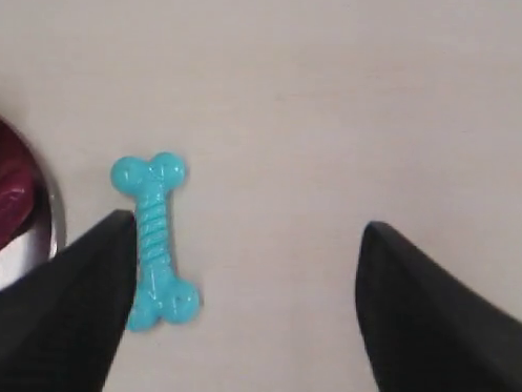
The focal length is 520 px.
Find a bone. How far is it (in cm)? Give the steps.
Position in the image: (153, 238)
Opposite edges: (147, 160), (164, 320)
Span in the image = √((164 − 147)² + (320 − 160)²) = 161 px
Physical span ≈ 12.5 cm
Distance = focal length × physical span / span in the image = 520 × 12.5 / 161 = 40.4 cm
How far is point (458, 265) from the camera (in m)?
0.443
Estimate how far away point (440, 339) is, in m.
0.078
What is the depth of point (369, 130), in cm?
48.7
